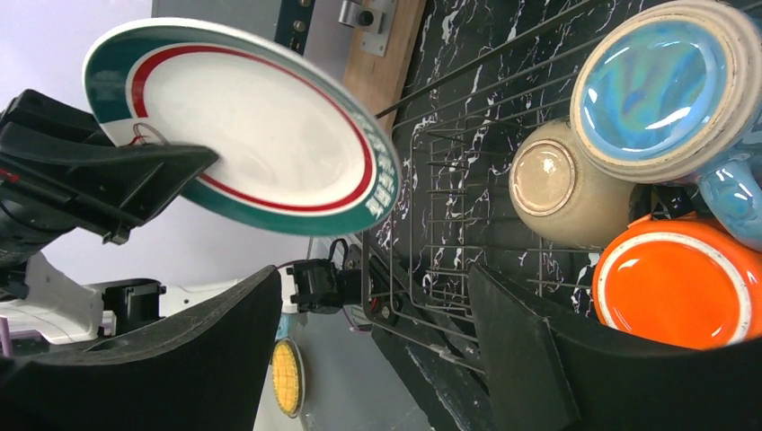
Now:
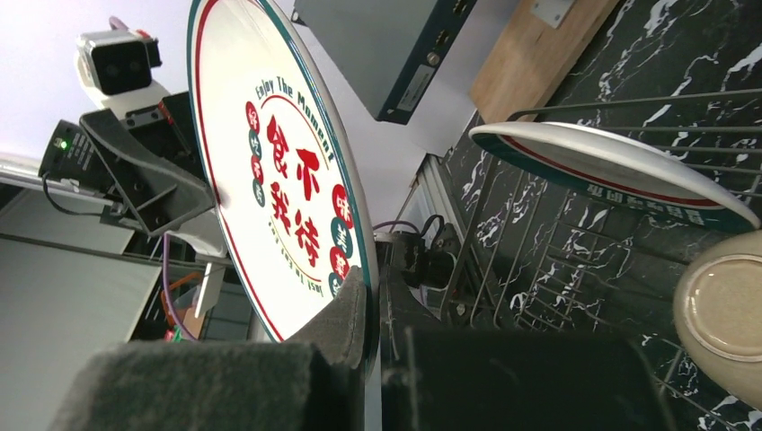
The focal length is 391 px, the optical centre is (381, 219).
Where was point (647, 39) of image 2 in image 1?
[446, 46]
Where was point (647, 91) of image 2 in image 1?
[459, 81]
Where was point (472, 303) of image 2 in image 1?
[393, 302]
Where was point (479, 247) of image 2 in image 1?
[382, 251]
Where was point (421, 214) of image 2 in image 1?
[327, 248]
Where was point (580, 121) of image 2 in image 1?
[423, 119]
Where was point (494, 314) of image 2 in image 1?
[410, 298]
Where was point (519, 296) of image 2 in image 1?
[427, 276]
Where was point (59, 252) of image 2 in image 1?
out of view
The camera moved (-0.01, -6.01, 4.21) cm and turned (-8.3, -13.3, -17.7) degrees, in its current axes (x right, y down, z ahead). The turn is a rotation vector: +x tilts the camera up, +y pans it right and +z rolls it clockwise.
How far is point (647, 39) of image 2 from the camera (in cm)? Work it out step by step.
Same point in image 1: (446, 46)
Lens distortion: small
Corrected for the turn = (446, 46) rotated by (8.3, 13.3, 17.7) degrees = (623, 3)
Parallax in y = 3 - 39 = -36 px
Pixels from centre = 3 - 219 = -216 px
Depth = (focal length * move down - pixels from centre * move ahead) / parallax = (391 * (-6.01) - (-216) * 4.21) / (-36) = (-2349.91 - (-909.36)) / (-36) = -1440.55 / (-36) = 40.0 cm
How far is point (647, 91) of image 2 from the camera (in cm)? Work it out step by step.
Same point in image 1: (459, 81)
Lens distortion: small
Corrected for the turn = (459, 81) rotated by (8.3, 13.3, 17.7) degrees = (623, 49)
Parallax in y = 49 - 91 = -42 px
Pixels from centre = 49 - 219 = -170 px
Depth = (focal length * move down - pixels from centre * move ahead) / parallax = (391 * (-6.01) - (-170) * 4.21) / (-42) = (-2349.91 - (-715.7)) / (-42) = -1634.21 / (-42) = 38.9 cm
